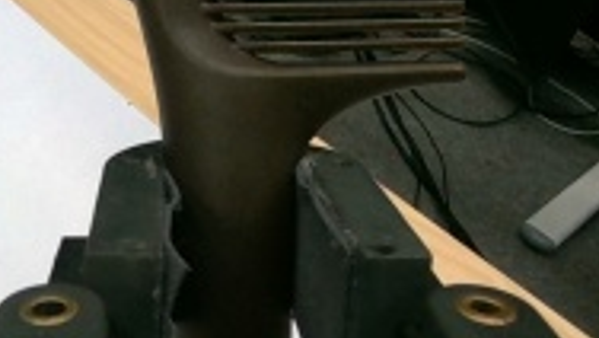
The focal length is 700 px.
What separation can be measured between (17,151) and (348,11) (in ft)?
1.025

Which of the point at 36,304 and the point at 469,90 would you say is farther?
the point at 469,90

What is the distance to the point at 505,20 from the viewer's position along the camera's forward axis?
169.0 centimetres

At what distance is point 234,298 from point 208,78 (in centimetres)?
3.1

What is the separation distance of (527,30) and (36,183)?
4.842ft

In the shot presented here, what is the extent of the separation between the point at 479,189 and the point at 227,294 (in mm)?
1446

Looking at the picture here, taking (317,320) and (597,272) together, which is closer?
(317,320)

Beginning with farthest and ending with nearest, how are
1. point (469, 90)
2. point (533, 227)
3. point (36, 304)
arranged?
1. point (469, 90)
2. point (533, 227)
3. point (36, 304)

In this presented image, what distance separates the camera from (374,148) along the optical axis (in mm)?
1497

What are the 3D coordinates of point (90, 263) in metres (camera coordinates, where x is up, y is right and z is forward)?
(-0.010, -0.023, 0.073)

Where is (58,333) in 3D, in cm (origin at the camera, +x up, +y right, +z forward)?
(-1.6, -2.3, 6.4)

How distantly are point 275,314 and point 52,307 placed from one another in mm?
37

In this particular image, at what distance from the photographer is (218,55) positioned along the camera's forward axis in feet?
0.292

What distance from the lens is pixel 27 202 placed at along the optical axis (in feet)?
1.105

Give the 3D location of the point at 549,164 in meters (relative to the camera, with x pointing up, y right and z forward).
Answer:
(0.011, 0.523, 1.602)

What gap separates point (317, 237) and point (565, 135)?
1715 millimetres

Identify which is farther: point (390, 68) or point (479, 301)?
point (390, 68)

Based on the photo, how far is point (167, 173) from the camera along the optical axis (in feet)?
0.312

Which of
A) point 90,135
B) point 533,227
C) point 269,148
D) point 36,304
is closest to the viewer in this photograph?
point 36,304

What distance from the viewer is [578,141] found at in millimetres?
1692

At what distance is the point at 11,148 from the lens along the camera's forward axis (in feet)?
1.188

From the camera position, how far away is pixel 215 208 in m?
0.094

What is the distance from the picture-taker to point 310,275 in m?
0.090
